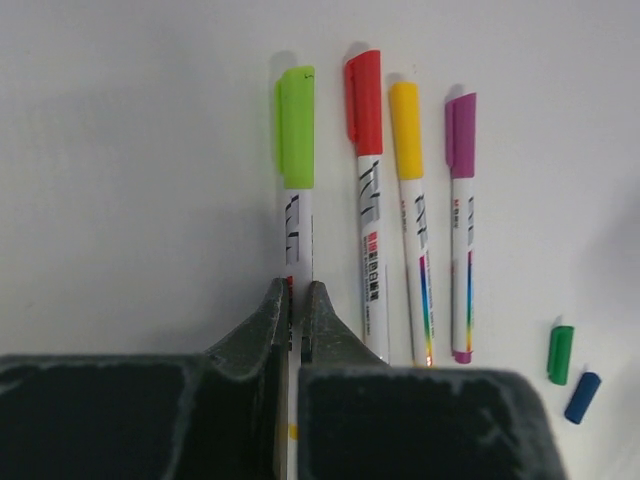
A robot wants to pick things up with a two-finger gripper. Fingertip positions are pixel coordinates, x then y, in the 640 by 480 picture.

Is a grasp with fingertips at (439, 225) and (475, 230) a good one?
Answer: Yes

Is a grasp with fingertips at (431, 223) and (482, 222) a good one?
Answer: Yes

